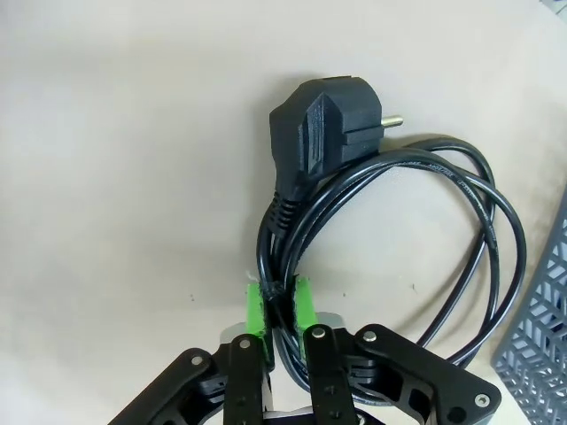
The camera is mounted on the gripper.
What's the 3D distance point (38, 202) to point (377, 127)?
17.0 cm
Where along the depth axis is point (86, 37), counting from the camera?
11.1 cm
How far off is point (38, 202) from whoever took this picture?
13.3 cm
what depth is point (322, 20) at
12.5 cm
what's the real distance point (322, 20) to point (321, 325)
12.7 cm
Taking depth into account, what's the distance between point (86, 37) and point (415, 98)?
16.1 cm
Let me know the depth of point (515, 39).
13.5 cm
